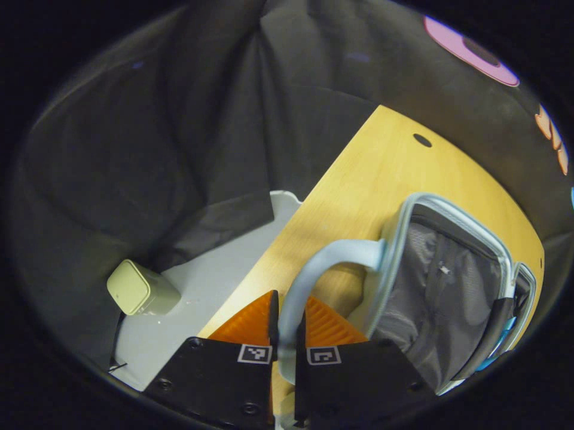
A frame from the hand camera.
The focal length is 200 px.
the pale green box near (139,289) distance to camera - 44.7 cm
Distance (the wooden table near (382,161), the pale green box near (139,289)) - 76.3 cm
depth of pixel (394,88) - 33.5 cm
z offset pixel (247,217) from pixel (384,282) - 74.1 cm
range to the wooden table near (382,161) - 26.1 cm
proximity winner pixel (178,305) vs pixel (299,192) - pixel (178,305)
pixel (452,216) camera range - 14.5 cm
